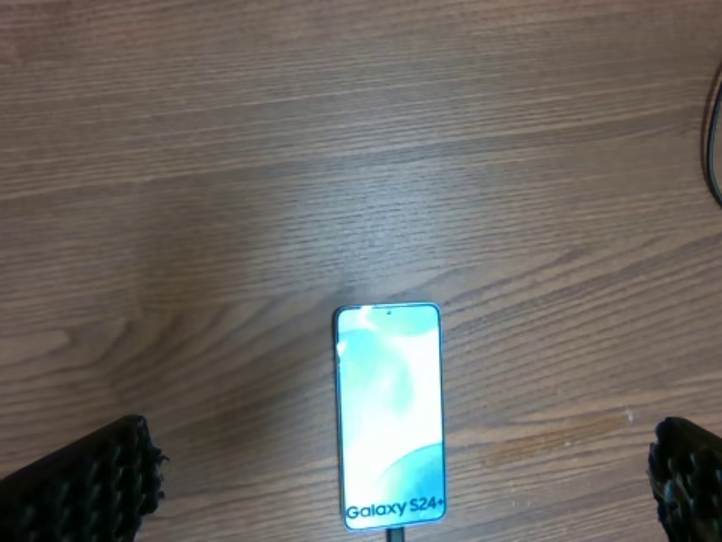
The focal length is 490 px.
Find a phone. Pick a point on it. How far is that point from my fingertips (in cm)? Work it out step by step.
Where the fingertips would meet: pixel (385, 445), depth ≈ 9.5 cm
Phone: pixel (387, 339), depth ≈ 34.2 cm
Forward = object depth - fingertip depth = 34.2 - 9.5 = 24.7 cm
Right of the fingertips ≈ -0.2 cm
Down from the fingertips ≈ 1.3 cm
Distance = sqrt(forward^2 + right^2 + down^2) = sqrt(24.7^2 + (-0.2)^2 + 1.3^2) = 24.7 cm
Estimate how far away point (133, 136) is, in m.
0.320
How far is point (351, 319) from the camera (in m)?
0.337
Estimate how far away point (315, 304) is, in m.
0.342
